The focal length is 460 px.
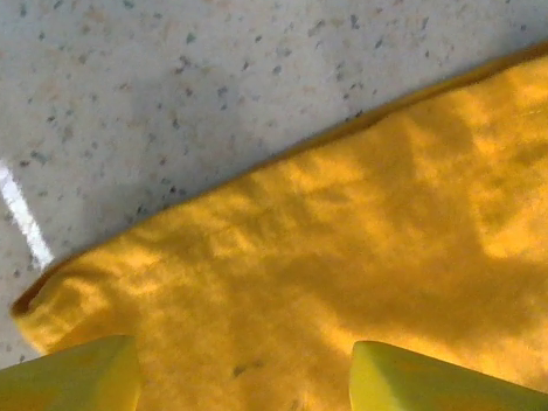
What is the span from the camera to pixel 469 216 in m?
0.139

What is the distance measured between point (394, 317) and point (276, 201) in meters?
0.052

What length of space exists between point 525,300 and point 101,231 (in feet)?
0.428

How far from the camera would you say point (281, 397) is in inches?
5.44

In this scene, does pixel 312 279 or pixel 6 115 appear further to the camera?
pixel 312 279

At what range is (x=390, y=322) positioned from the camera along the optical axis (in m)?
0.141

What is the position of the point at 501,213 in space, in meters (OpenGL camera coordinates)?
(0.068, -0.002, -0.141)

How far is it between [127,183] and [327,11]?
0.070 metres

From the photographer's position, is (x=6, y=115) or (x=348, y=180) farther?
(x=348, y=180)

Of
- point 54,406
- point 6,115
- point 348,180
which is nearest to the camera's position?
point 54,406

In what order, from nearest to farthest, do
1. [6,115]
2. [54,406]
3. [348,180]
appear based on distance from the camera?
[54,406] < [6,115] < [348,180]

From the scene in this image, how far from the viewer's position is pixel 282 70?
121 millimetres

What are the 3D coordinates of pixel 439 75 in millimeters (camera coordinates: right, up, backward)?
(46, 36, -130)

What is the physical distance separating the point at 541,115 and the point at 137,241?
4.78 inches

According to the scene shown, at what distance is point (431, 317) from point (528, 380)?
0.143 ft

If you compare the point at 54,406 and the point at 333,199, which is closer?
the point at 54,406

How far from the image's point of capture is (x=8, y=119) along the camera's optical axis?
0.361 ft

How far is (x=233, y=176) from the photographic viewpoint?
0.124 metres

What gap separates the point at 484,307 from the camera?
0.146 metres

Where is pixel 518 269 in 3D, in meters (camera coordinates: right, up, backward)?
(0.075, -0.020, -0.146)

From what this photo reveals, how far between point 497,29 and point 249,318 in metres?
0.107

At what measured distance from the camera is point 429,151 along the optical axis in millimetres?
133

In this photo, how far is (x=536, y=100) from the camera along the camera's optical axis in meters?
0.136
